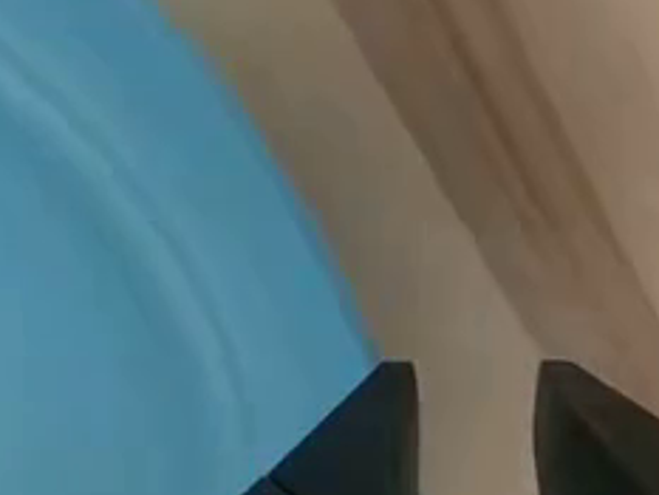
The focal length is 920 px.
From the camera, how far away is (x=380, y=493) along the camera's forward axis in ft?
0.23

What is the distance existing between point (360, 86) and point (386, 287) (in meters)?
0.03

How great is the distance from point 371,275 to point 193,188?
0.03 metres

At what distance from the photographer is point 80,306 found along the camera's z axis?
0.15m

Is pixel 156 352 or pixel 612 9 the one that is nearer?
pixel 612 9

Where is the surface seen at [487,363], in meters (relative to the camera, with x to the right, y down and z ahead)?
(0.026, 0.019, 0.149)

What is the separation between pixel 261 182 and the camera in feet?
0.47

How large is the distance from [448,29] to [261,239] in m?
0.04

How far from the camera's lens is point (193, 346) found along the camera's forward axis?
150 millimetres

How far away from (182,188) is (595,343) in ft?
0.23

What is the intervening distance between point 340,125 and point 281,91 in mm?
10

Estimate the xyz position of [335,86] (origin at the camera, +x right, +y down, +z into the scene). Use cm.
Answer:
(0.1, -2.4, 13.7)

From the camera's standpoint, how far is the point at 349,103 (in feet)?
0.45

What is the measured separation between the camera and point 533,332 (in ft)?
0.48

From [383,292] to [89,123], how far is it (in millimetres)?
52

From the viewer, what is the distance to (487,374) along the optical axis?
150 mm

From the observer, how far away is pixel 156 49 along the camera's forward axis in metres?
0.14

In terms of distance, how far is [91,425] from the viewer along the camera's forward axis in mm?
156

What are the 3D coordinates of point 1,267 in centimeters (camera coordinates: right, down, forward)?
(-5.2, 0.3, 14.9)

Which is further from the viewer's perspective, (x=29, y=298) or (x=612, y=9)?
(x=29, y=298)
